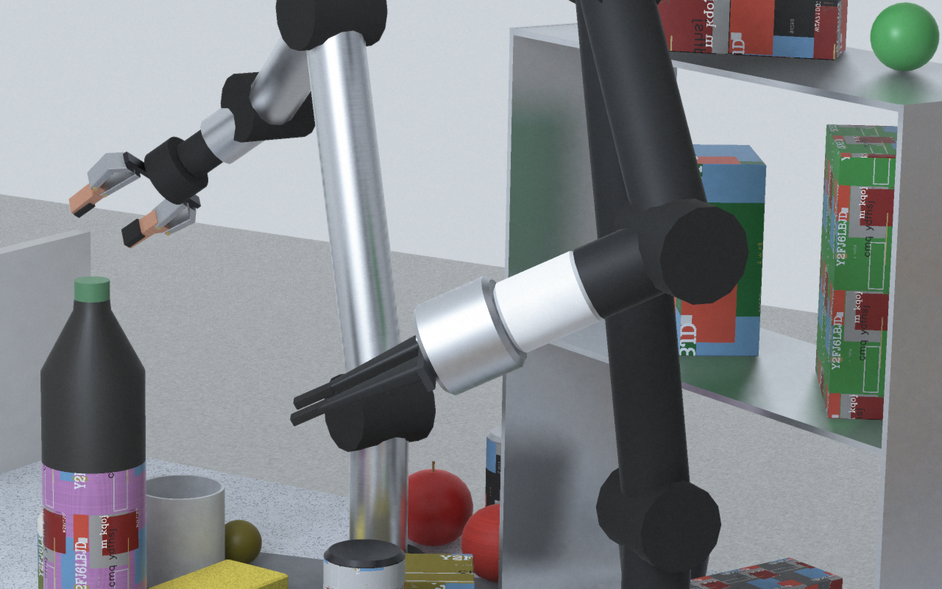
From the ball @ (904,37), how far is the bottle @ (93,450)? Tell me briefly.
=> I get 75 cm.
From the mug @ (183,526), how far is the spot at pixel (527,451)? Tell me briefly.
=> I get 32 cm.
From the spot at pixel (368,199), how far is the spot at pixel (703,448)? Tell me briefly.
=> I get 353 cm.
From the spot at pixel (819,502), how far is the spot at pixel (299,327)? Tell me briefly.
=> I get 179 cm.
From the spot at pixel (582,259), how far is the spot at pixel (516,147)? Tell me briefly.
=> I get 45 cm.
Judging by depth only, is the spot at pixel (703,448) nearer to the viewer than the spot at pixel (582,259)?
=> No.
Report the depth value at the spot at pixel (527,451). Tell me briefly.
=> Approximately 255 cm.
